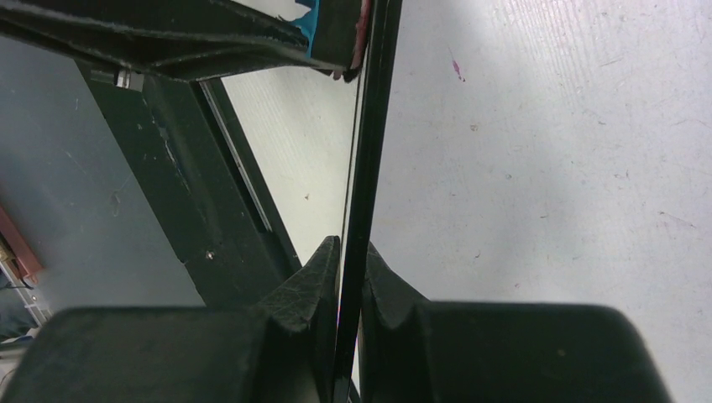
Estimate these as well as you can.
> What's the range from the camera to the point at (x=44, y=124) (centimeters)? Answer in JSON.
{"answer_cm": 44.4}
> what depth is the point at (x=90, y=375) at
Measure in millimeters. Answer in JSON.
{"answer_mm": 30}
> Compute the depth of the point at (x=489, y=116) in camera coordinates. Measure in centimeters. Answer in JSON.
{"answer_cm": 25.1}
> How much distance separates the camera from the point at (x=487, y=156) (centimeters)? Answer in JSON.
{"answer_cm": 26.1}
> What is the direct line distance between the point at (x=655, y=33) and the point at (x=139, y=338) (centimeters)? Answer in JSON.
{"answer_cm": 27.6}
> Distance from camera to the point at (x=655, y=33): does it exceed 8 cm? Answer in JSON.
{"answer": true}
